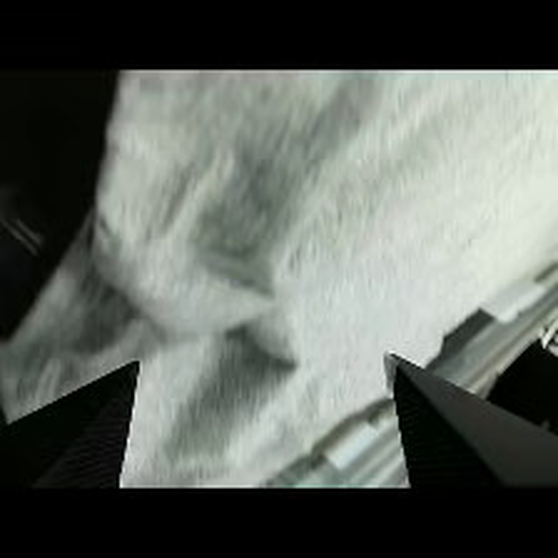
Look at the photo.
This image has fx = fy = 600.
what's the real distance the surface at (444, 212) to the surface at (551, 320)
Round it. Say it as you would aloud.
fifty-three centimetres
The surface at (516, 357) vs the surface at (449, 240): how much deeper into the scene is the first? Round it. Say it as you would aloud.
thirty-seven centimetres
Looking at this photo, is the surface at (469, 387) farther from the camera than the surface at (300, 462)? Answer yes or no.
yes
